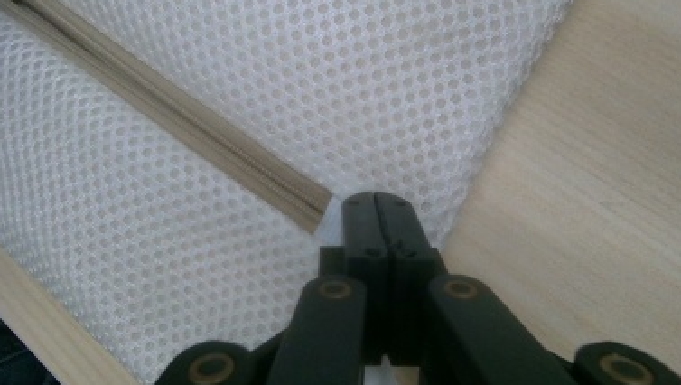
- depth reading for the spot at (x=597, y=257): 11 cm
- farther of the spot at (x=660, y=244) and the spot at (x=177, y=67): the spot at (x=177, y=67)
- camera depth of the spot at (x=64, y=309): 13 cm
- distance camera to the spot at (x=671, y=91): 11 cm
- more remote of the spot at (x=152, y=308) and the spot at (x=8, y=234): the spot at (x=8, y=234)
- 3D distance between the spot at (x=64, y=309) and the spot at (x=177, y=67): 9 cm
